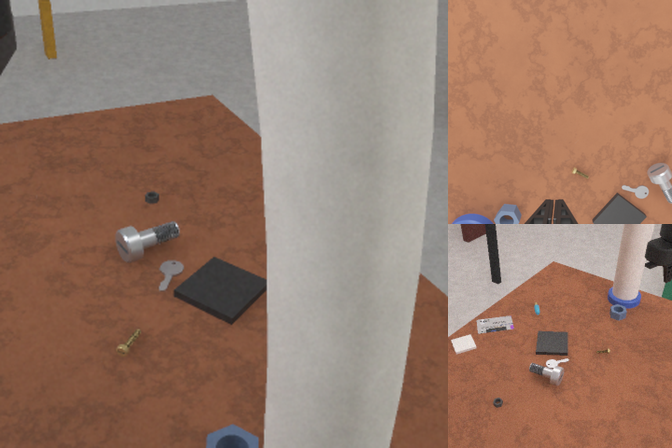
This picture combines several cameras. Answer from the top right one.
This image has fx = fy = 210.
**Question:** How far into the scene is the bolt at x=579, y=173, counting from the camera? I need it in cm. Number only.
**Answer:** 37.0

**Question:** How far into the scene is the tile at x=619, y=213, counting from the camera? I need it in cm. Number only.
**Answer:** 38.2

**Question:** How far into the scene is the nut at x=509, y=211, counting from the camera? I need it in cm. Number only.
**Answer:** 37.3

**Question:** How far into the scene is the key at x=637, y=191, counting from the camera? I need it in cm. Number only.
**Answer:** 38.0

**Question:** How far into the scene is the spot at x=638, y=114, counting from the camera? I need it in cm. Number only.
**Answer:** 35.7

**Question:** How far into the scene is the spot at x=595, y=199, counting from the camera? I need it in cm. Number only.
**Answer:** 38.8

